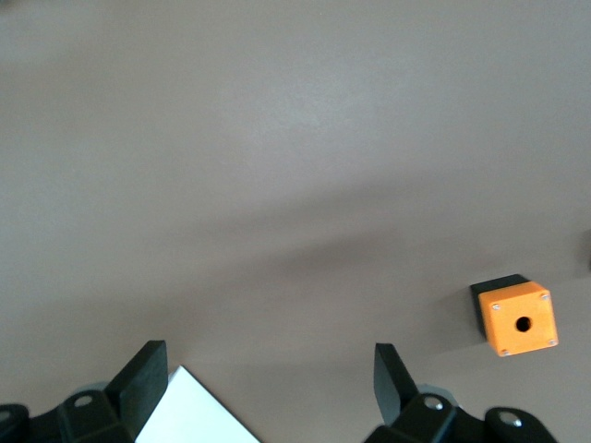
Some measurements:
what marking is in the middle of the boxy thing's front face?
there's a round black spot that looks like a hole.
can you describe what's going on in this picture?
two black gripper fingers poke in from the bottom edge, over a plain greyish surface. a small orange and black box sits off to the right, and a bright white, angular shape shows near the left finger. most of the rest is empty, with some soft shadows.
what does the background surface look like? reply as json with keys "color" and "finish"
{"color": "greyish beige", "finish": "smooth and plain with soft shadows"}
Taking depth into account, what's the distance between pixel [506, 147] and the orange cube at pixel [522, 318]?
approx 22.5 cm
